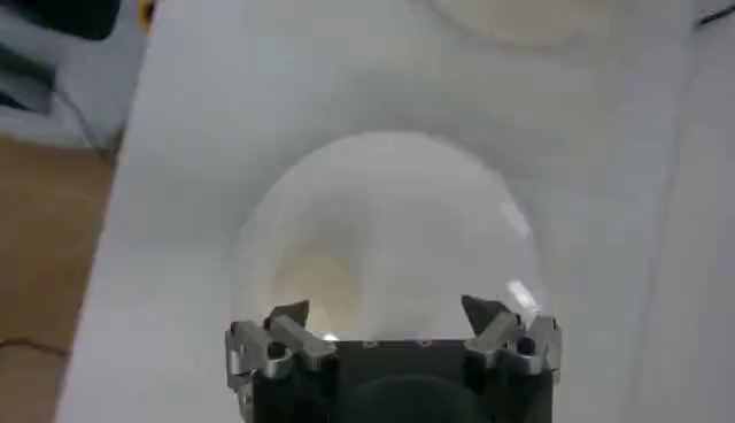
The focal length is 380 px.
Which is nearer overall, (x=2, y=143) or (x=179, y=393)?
(x=179, y=393)

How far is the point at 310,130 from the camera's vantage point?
1.193 feet

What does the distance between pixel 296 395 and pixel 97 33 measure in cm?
99.7

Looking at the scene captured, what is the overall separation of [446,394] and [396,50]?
34.8cm

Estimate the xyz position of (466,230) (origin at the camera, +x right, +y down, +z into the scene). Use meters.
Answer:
(0.097, 0.012, 0.390)

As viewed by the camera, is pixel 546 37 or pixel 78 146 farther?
pixel 78 146

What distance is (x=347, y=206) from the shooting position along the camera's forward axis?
1.188ft

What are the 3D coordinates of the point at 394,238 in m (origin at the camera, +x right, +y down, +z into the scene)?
(0.022, 0.019, 0.377)

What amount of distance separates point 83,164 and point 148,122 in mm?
911

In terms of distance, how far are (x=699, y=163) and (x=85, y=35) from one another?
43.86 inches

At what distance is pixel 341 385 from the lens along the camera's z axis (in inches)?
4.76

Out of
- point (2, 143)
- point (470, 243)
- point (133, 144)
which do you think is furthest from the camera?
point (2, 143)

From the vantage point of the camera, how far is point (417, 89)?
387mm

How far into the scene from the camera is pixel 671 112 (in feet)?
1.495

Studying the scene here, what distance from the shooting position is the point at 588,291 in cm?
43.7

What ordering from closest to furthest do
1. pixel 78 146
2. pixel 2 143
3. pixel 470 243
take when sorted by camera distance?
pixel 470 243 < pixel 78 146 < pixel 2 143

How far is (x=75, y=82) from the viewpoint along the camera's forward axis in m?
0.808

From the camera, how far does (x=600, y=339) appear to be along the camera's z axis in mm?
443

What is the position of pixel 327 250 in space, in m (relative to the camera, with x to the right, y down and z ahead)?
(-0.042, 0.029, 0.362)

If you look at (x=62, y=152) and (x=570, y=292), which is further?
(x=62, y=152)

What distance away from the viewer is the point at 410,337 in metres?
0.386

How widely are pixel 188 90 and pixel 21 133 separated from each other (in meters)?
0.776

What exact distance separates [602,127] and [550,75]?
0.087 meters
